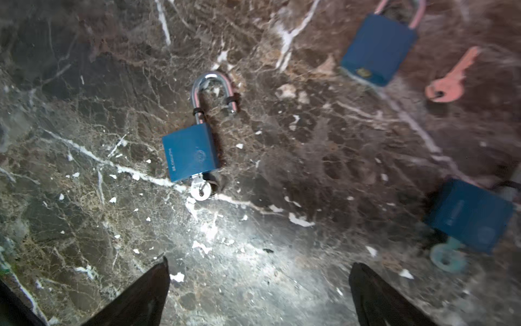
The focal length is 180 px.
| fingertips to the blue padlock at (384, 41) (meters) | 0.165 |
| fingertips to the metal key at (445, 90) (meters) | 0.172 |
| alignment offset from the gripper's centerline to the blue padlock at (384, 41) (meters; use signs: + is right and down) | [0.091, -0.105] |
